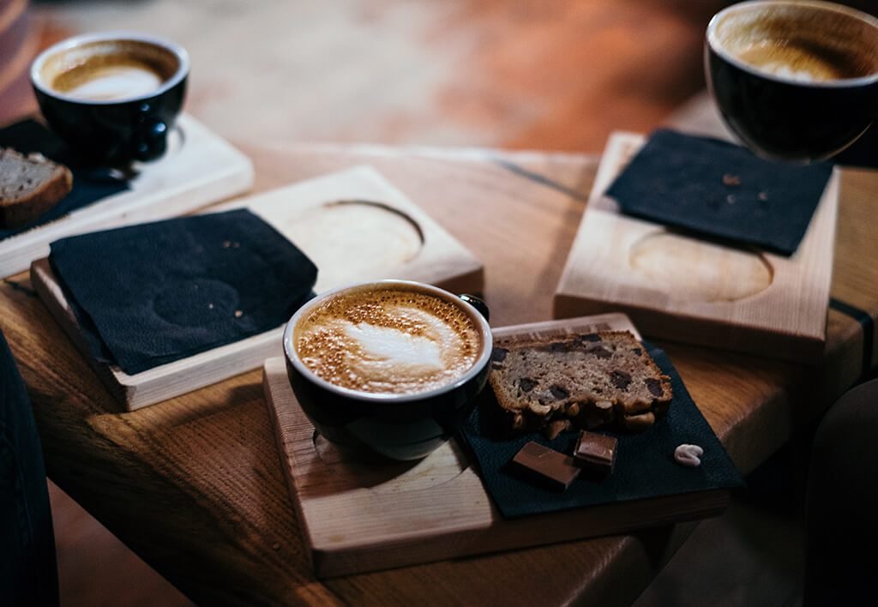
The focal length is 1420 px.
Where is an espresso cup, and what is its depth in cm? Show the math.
Position in the image: (389, 364)
Endpoints: (287, 366), (489, 364)
Size in the image = sqrt((489 - 287)**2 + (366 - 364)**2) = 202 px
Real size ~ 9.9 cm
Depth = focal length * real size / size in the image = 1420 * 9.9 / 202 = 69.6 cm
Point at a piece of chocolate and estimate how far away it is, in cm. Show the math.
Position in the image: (545, 465)
Endpoints: (515, 453), (575, 477)
Size in the image = sqrt((575 - 515)**2 + (477 - 453)**2) = 65 px
Real size ~ 3.2 cm
Depth = focal length * real size / size in the image = 1420 * 3.2 / 65 = 69.9 cm
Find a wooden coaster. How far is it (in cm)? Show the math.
Position in the image: (431, 493)
Endpoints: (291, 489), (726, 503)
Size in the image = sqrt((726 - 291)**2 + (503 - 489)**2) = 435 px
Real size ~ 21.2 cm
Depth = focal length * real size / size in the image = 1420 * 21.2 / 435 = 69.2 cm
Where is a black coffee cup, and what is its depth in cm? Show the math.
Position in the image: (389, 411)
Endpoints: (296, 393), (484, 384)
Size in the image = sqrt((484 - 296)**2 + (393 - 384)**2) = 188 px
Real size ~ 9.0 cm
Depth = focal length * real size / size in the image = 1420 * 9.0 / 188 = 68.0 cm
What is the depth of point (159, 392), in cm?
78.7
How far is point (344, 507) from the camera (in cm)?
68.8
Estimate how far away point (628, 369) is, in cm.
76.5
